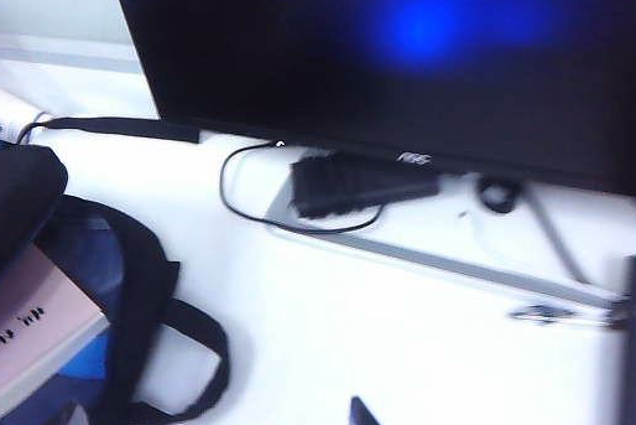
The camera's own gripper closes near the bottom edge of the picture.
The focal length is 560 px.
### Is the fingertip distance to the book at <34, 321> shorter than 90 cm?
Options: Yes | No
Yes

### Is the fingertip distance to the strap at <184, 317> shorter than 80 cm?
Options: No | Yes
Yes

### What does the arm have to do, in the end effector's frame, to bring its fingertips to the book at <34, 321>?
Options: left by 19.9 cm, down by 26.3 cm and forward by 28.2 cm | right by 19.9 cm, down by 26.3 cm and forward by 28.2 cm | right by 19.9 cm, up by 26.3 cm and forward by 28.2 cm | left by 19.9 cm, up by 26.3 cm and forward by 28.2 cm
left by 19.9 cm, down by 26.3 cm and forward by 28.2 cm

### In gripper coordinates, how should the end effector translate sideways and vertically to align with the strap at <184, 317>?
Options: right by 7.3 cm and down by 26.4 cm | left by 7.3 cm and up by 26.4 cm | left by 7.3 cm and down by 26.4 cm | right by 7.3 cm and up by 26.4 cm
left by 7.3 cm and down by 26.4 cm

